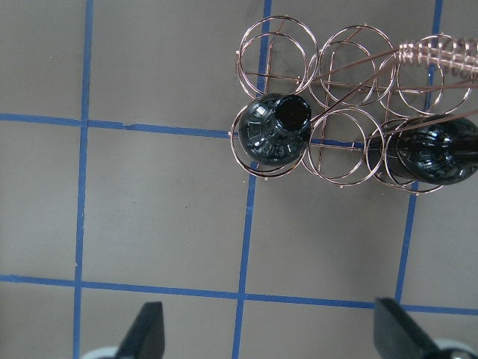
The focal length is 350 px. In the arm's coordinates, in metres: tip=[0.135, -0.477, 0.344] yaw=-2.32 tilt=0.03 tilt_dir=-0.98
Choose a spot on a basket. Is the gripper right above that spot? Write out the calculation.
Basket: pixel (441, 54)
Spot straight below the gripper: (248, 203)
Error right in the image ~ 0.091 m
Error up in the image ~ 0.120 m
Image right, in the arm's axes = (cos(yaw), sin(yaw)) = (cos(-2.32), sin(-2.32)) = (-0.681, -0.732)
Image up, in the arm's axes = (-sin(yaw), cos(yaw)) = (0.732, -0.681)
Move = error right * image right + error up * image up = 0.091 * (-0.681, -0.732) + 0.120 * (0.732, -0.681) = (0.026, -0.148) m
Target = tip + move = (0.135, -0.477) + (0.026, -0.148) = (0.161, -0.625) m
Length of the move = sqrt(0.026**2 + (-0.148)**2) = 0.150 m
Lined up (within 0.02 m)? 0.150 >= 0.02, so no
